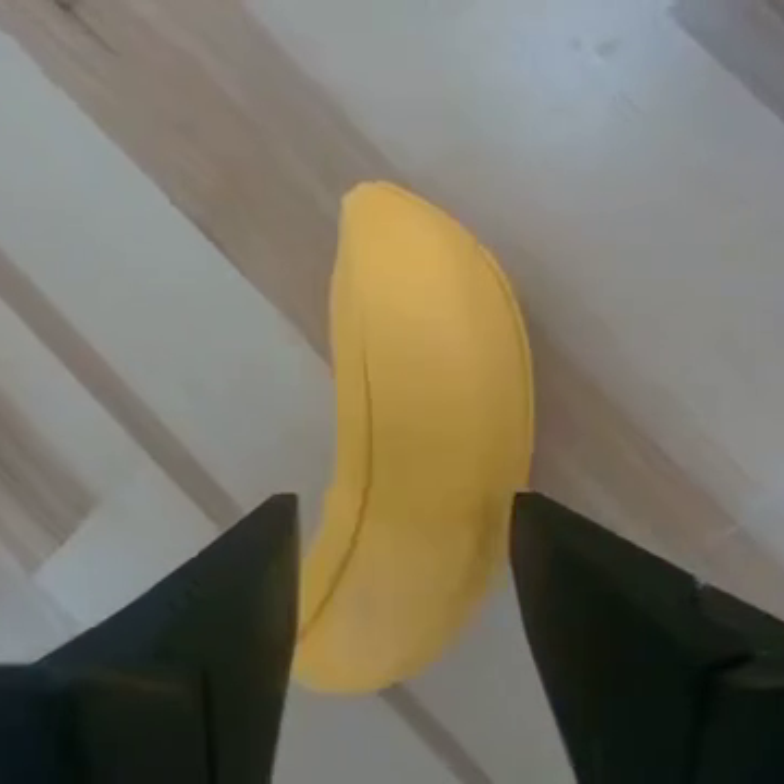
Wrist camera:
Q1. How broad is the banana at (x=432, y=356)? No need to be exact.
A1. about 32mm

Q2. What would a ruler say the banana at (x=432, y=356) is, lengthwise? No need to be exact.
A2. about 78mm

